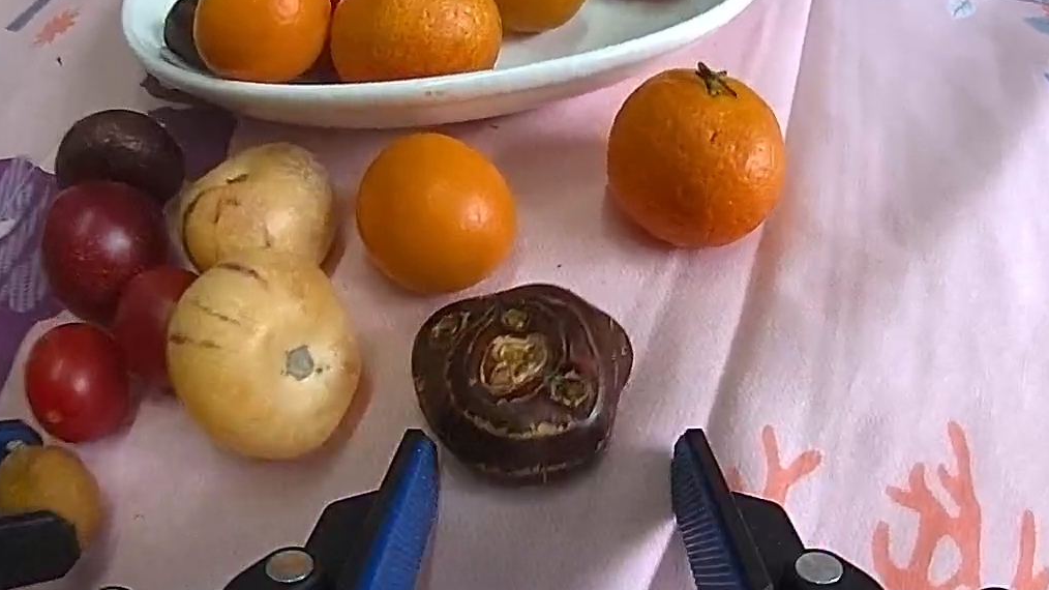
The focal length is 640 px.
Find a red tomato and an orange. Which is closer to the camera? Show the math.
Red tomato: at (79, 394), depth ≈ 11.4 cm
Orange: at (436, 208), depth ≈ 13.4 cm
Comparison: 11.4 < 13.4
Answer: red tomato
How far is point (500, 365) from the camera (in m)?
0.12
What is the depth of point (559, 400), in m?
0.12
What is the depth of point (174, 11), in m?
0.18
